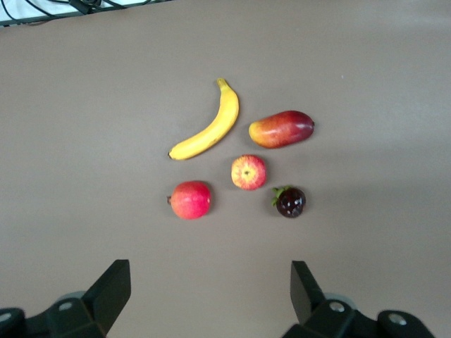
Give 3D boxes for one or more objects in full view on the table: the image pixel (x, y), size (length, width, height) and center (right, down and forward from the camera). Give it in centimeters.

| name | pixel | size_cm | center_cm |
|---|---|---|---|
| red apple | [189, 200] | [7.5, 7.2, 6.9] | [-6.4, 5.8, 55.4] |
| yellow banana | [227, 115] | [18.6, 7.6, 3.3] | [-3.2, -8.5, 55.6] |

